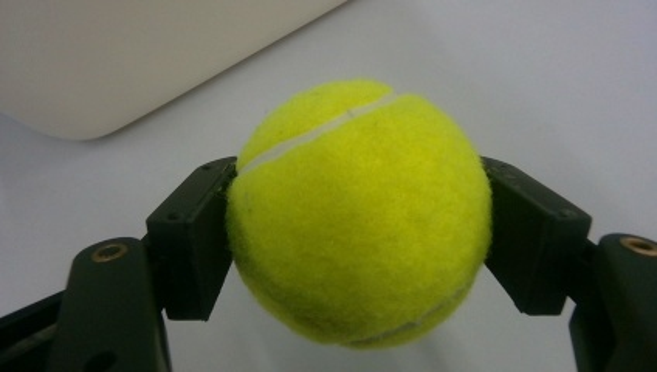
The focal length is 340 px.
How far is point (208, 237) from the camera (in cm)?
7.8
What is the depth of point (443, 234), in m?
0.072
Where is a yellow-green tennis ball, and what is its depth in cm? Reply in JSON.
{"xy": [358, 216], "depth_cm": 6.9}
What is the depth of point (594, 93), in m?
0.187
